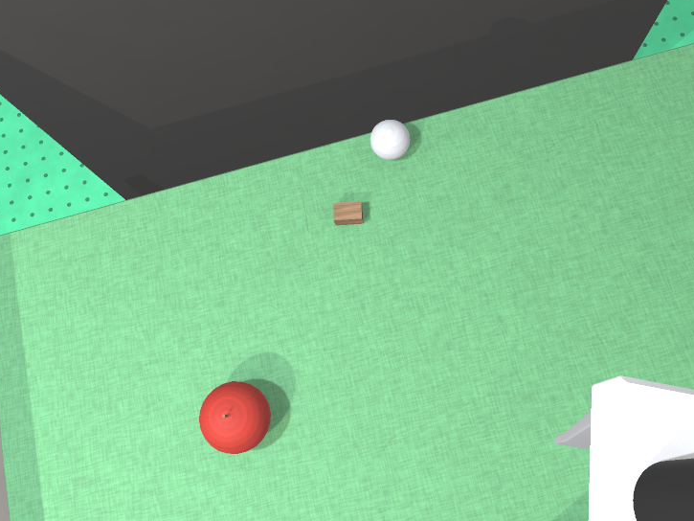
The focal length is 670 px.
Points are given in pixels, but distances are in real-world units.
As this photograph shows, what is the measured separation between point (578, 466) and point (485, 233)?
0.247m

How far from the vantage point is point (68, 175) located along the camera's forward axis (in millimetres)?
1531

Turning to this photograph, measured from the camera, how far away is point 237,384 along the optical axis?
638 mm

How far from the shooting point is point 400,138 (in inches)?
27.48

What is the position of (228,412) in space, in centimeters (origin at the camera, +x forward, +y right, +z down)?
(61.6, -10.9, 14.0)

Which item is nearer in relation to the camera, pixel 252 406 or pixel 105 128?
pixel 252 406

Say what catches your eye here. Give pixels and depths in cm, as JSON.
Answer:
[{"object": "block", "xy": [347, 213], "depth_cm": 70.4}, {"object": "ball", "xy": [390, 139], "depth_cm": 69.6}]

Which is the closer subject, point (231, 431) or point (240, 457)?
point (231, 431)

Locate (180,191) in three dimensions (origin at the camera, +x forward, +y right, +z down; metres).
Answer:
(0.747, -0.186, -0.078)

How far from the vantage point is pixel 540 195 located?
27.86 inches

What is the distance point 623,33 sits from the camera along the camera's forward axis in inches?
47.24

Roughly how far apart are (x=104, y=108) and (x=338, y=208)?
0.506 metres

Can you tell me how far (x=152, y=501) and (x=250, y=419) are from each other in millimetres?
144

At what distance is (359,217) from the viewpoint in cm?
70.1

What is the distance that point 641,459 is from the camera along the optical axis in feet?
1.048

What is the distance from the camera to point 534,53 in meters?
1.185

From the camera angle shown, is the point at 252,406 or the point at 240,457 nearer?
the point at 252,406

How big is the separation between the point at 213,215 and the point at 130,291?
4.75 inches
